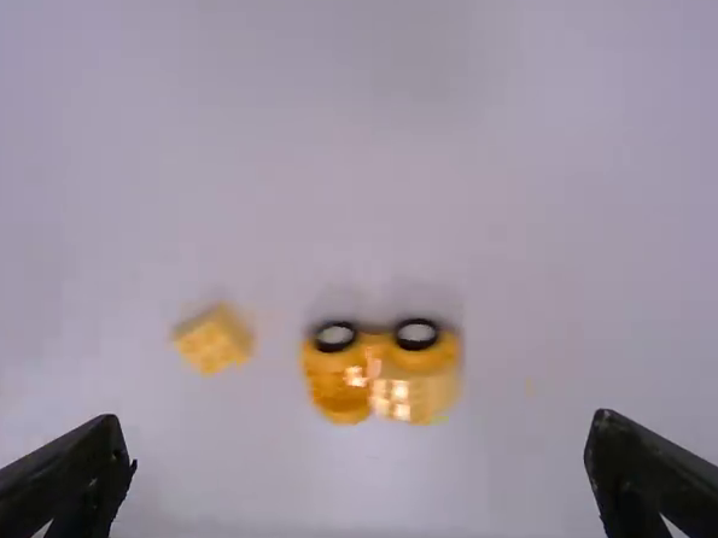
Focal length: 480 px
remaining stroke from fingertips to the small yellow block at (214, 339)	0.168 m
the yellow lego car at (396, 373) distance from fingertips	0.171 m
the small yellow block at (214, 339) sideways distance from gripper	left: 0.086 m
